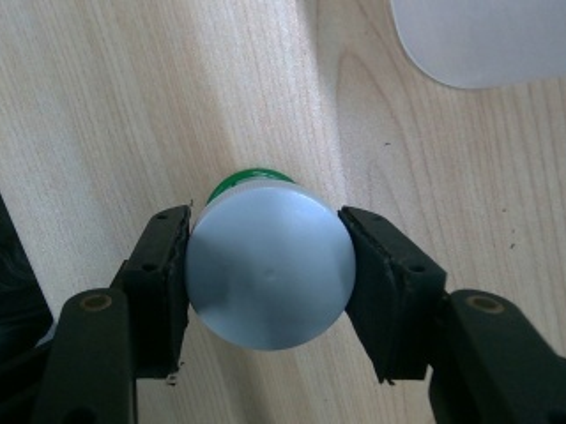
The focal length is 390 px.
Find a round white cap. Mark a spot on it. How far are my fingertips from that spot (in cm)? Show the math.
Where the fingertips would meet: at (261, 234), depth ≈ 11.2 cm
Round white cap: at (267, 272), depth ≈ 8.4 cm
Forward = object depth - fingertip depth = 8.4 - 11.2 = -2.8 cm
Right of the fingertips ≈ -0.1 cm
Down from the fingertips ≈ 0.7 cm
Distance = √(forward² + right² + down²) = √((-2.8)² + (-0.1)² + 0.7²) = 2.9 cm
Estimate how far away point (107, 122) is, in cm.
13.6
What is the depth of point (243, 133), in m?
0.135
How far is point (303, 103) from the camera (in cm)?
13.3
